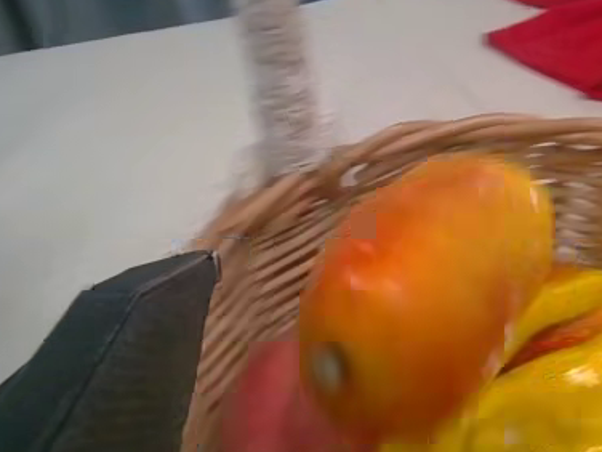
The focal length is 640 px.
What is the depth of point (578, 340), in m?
0.187
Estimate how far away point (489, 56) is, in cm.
50.3
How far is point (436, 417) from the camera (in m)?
0.124
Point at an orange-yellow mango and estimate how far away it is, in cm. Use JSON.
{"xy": [426, 286], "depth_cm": 11.3}
